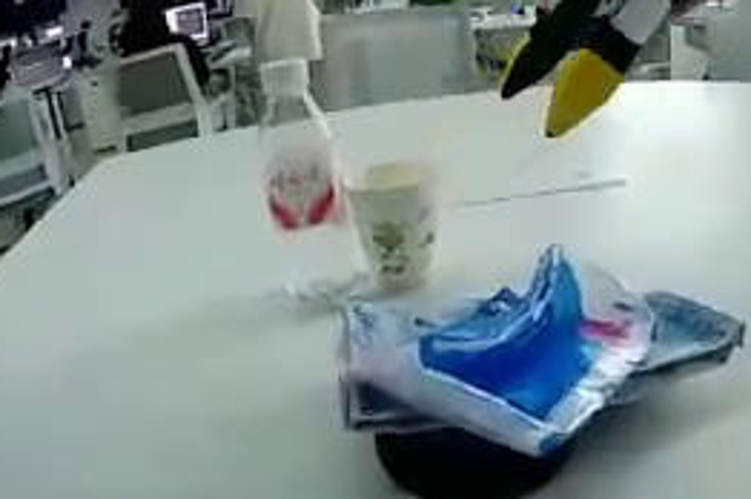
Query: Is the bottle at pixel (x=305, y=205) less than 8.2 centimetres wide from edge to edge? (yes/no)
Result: yes
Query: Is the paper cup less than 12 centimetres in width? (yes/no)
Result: yes
